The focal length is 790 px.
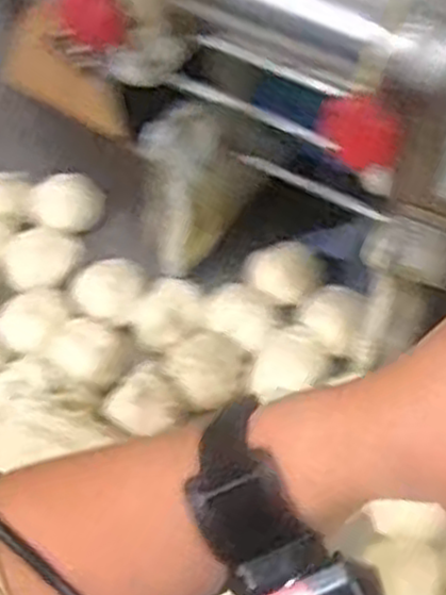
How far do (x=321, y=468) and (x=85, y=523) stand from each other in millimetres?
95

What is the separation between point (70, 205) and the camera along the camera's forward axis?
34.16 inches

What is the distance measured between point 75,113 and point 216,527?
69.8cm

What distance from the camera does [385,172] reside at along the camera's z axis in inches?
21.09

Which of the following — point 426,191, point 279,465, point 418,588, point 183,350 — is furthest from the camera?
point 183,350

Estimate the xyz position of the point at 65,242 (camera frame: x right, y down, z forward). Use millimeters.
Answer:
(-163, -53, 861)

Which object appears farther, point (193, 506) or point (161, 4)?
point (161, 4)

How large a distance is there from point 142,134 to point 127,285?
0.161 meters

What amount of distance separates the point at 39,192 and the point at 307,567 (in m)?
0.640

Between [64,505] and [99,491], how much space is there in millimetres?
15

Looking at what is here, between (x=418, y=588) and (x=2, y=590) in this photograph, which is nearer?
(x=2, y=590)

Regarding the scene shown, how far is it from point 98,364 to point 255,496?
468 mm

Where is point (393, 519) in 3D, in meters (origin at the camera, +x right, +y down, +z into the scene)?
(0.141, 0.183, 0.631)

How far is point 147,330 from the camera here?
2.523ft

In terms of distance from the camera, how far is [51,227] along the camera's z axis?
2.795 feet

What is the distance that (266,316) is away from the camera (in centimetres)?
76.5

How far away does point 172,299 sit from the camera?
76.7 cm

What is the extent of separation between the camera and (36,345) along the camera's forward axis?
0.748 metres

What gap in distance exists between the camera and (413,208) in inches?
21.04

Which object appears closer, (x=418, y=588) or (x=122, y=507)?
(x=122, y=507)

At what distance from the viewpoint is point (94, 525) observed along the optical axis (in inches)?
11.73

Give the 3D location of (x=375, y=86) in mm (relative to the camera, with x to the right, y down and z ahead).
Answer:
(90, -121, 493)

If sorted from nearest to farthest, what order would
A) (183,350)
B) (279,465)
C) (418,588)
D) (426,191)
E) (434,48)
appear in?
1. (279,465)
2. (434,48)
3. (426,191)
4. (418,588)
5. (183,350)
